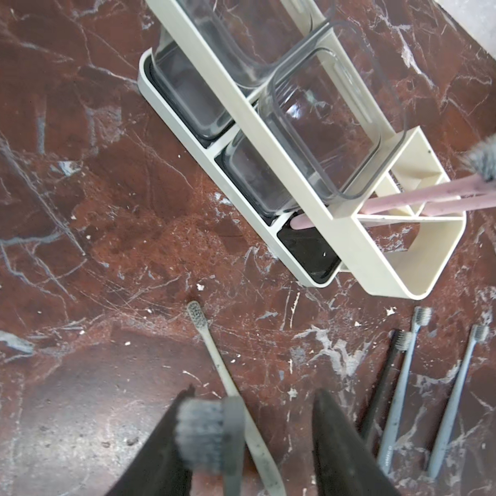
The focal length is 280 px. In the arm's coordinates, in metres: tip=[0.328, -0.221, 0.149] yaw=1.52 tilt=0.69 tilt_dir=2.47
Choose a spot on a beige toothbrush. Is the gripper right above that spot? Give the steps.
Beige toothbrush: pixel (262, 459)
Where the gripper would land: (177, 328)
Gap right in the image ≈ 0.069 m
Gap up in the image ≈ -0.105 m
Image right, in the arm's axes = (cos(yaw), sin(yaw)) = (cos(1.52), sin(1.52)) = (0.051, 0.999)
Image up, in the arm's axes = (-sin(yaw), cos(yaw)) = (-0.999, 0.051)
Move = gap right · image right + gap up · image up = 0.069 · (0.051, 0.999) + (-0.105) · (-0.999, 0.051) = (0.108, 0.064) m
Target = tip + move = (0.328, -0.221) + (0.108, 0.064) = (0.436, -0.157) m
Length of the move = √(0.108² + 0.064²) = 0.126 m
Lined up (within 0.02 m)? 0.126 ≥ 0.02, so no
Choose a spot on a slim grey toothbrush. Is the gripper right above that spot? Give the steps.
Slim grey toothbrush: pixel (480, 329)
Where the gripper would land: (177, 328)
Gap right in the image ≈ 0.383 m
Gap up in the image ≈ -0.032 m
Image right, in the arm's axes = (cos(yaw), sin(yaw)) = (cos(1.52), sin(1.52)) = (0.051, 0.999)
Image up, in the arm's axes = (-sin(yaw), cos(yaw)) = (-0.999, 0.051)
Move = gap right · image right + gap up · image up = 0.383 · (0.051, 0.999) + (-0.032) · (-0.999, 0.051) = (0.052, 0.381) m
Target = tip + move = (0.328, -0.221) + (0.052, 0.381) = (0.380, 0.160) m
Length of the move = √(0.052² + 0.381²) = 0.385 m
Lined up (within 0.02 m)? 0.385 ≥ 0.02, so no
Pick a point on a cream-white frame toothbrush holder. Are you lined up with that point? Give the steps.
Cream-white frame toothbrush holder: pixel (413, 171)
Where the gripper would land: (177, 328)
Gap right in the image ≈ 0.139 m
Gap up in the image ≈ 0.106 m
Image right, in the arm's axes = (cos(yaw), sin(yaw)) = (cos(1.52), sin(1.52)) = (0.051, 0.999)
Image up, in the arm's axes = (-sin(yaw), cos(yaw)) = (-0.999, 0.051)
Move = gap right · image right + gap up · image up = 0.139 · (0.051, 0.999) + 0.106 · (-0.999, 0.051) = (-0.099, 0.144) m
Target = tip + move = (0.328, -0.221) + (-0.099, 0.144) = (0.229, -0.077) m
Length of the move = √((-0.099)² + 0.144²) = 0.175 m
Lined up (within 0.02 m)? 0.175 ≥ 0.02, so no
